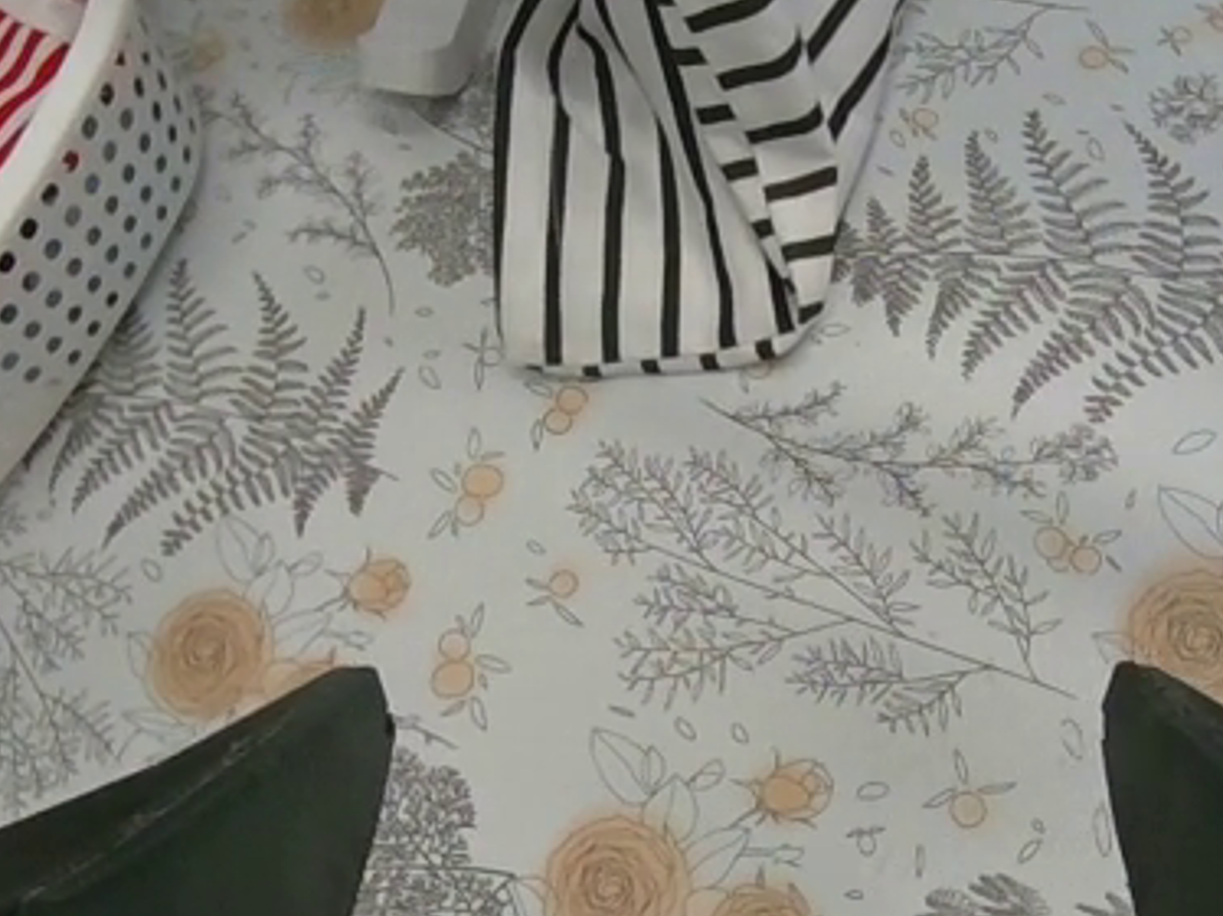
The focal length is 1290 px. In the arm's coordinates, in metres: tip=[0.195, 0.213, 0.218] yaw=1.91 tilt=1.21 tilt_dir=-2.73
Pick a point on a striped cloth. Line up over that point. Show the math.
Striped cloth: at (701, 44)
Going straight down, the gripper lands at: (889, 859)
Offset right in the image ≈ -0.037 m
Offset up in the image ≈ 0.200 m
Image right, in the arm's axes = (cos(yaw), sin(yaw)) = (cos(1.91), sin(1.91)) = (-0.333, 0.943)
Image up, in the arm's axes = (-sin(yaw), cos(yaw)) = (-0.943, -0.333)
Move = offset right · image right + offset up · image up = -0.037 · (-0.333, 0.943) + 0.200 · (-0.943, -0.333) = (-0.176, -0.101) m
Target = tip + move = (0.195, 0.213) + (-0.176, -0.101) = (0.019, 0.112) m
Distance to move = √((-0.176)² + (-0.101)²) = 0.203 m
Lined up before moving (within 0.02 m)? 0.203 ≥ 0.02, so no
